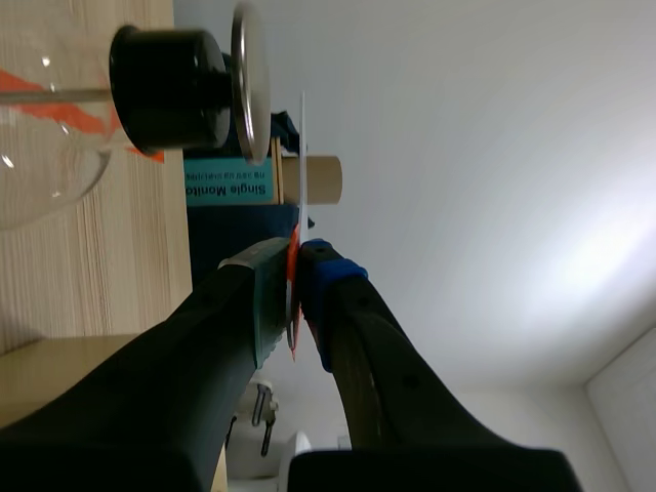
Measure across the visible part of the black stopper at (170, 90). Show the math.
Actual size ≈ 3.3 cm
Edges: (170, 31), (170, 148)
Size in the image = 148 - 31 = 117 px
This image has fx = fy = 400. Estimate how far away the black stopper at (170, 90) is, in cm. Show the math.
Distance = focal length * actual size / size in the image = 400 * 3.3 / 117 = 11.3 cm
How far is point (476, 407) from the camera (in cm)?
236.9
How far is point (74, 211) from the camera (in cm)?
27.4
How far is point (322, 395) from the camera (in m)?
2.36
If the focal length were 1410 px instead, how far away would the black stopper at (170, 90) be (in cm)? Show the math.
Distance = focal length * actual size / size in the image = 1410 * 3.3 / 117 = 39.8 cm
